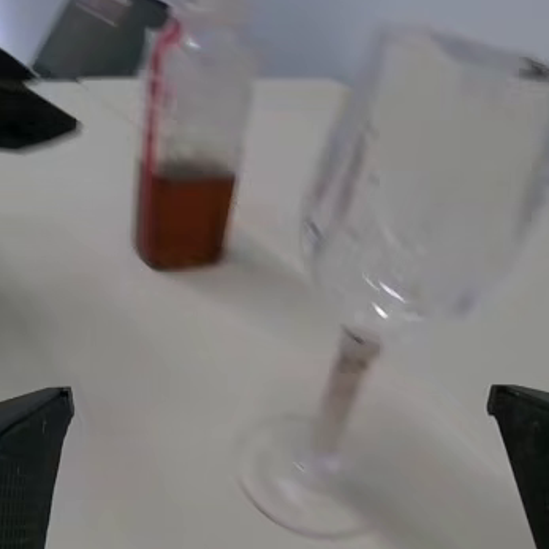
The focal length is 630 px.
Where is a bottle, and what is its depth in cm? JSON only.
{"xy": [201, 67], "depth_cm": 32.4}
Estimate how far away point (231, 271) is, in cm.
39.8
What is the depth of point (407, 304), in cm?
19.2
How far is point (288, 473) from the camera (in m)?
0.267
